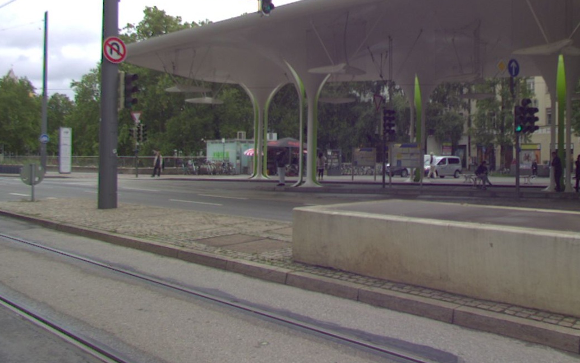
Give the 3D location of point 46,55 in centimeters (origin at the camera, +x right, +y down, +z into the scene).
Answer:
(-1805, -927, 4396)

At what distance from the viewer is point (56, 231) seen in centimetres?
1117

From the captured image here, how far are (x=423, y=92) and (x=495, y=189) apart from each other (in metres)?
9.22

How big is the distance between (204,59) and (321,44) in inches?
502

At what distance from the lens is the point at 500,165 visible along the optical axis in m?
54.1

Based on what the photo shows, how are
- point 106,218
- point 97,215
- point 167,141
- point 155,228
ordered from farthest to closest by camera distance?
point 167,141 → point 97,215 → point 106,218 → point 155,228

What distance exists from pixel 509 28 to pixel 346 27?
6718 mm

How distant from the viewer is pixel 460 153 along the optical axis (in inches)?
2838

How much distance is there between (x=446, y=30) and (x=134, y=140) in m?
65.1

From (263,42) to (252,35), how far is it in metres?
1.16

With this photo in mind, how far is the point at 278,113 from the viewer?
78.7 meters

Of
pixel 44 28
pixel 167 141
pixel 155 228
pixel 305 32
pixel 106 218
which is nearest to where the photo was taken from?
pixel 155 228

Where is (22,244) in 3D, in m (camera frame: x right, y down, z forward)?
(-4.23, 0.96, 9.68)

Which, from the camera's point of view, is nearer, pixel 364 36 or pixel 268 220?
pixel 268 220

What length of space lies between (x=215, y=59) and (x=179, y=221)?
2289 centimetres

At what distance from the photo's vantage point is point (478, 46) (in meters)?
25.6

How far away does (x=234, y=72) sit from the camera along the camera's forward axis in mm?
34226

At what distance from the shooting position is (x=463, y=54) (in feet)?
92.9

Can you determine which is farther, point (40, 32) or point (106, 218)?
point (40, 32)

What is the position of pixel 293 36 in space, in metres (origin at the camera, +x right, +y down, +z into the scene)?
(0.15, -5.73, 22.51)

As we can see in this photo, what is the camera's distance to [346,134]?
69.3 meters

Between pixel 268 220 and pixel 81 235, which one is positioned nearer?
pixel 81 235

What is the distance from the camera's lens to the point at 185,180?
36.8 meters
